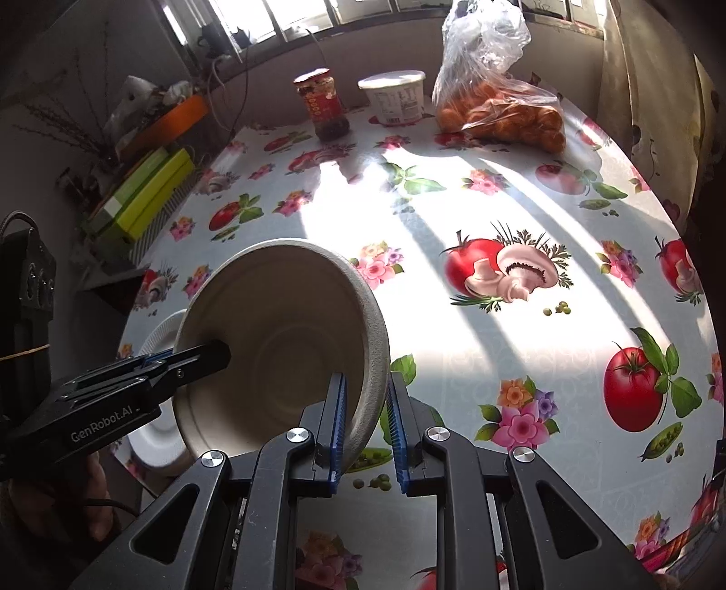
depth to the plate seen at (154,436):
20.5 centimetres
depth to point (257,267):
15.3 centimetres
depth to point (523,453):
6.4 centimetres
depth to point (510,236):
22.8 centimetres
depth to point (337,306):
14.7 centimetres
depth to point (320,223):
30.8 centimetres
